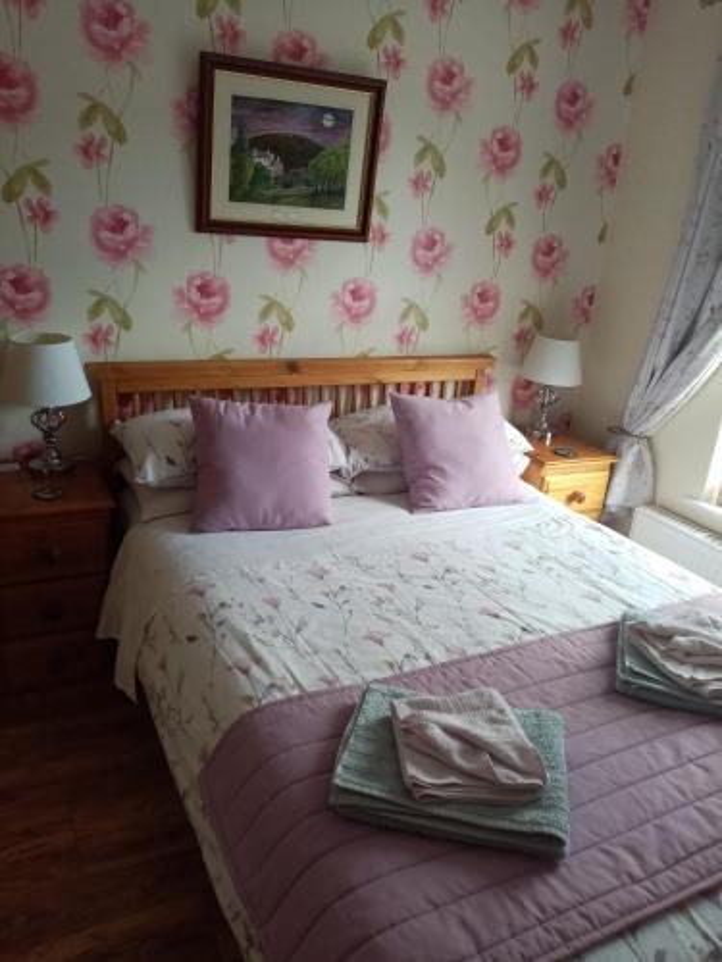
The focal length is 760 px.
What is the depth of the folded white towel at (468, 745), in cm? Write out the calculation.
Endpoints: (397, 753), (540, 754)
True span ≈ 26.0 cm
Apparent span = √((540 - 397)² + (754 - 753)²) = 143 px
Distance from the camera = focal length · true span / apparent span = 760 · 26.0 / 143 = 138.2 cm
